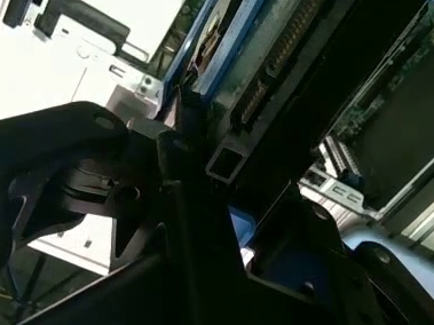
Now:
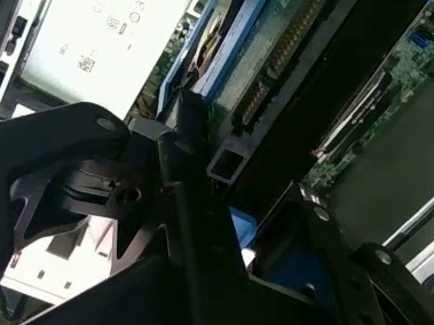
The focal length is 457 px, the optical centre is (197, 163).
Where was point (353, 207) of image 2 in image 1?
[383, 147]
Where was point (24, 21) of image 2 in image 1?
out of view
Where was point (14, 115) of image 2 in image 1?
[56, 26]
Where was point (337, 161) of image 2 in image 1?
[365, 107]
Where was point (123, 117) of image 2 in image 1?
[164, 32]
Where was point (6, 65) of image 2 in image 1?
out of view
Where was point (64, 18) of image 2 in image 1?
out of view
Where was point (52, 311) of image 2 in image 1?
on the gripper
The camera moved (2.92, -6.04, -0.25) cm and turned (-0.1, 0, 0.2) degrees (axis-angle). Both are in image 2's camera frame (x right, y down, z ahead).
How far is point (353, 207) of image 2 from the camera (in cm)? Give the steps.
In image 1: (383, 147)
Lens distortion: small
Without the rotation = (383, 147) rotated by (0.1, 0, -0.2) degrees = (383, 146)
Disparity in y = 146 − 207 = -61 px
Pixels from centre = 146 − 163 = -17 px
Depth = (focal length × move down − pixels from centre × move ahead) / disparity = (457 × (-6.04) − (-17) × (-0.25)) / (-61) = (-2760.28 − 4.25) / (-61) = -2764.53 / (-61) = 45.3 cm
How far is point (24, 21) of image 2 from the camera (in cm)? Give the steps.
In image 1: out of view, so can't triangulate
Estimated depth ≈ 28.1 cm
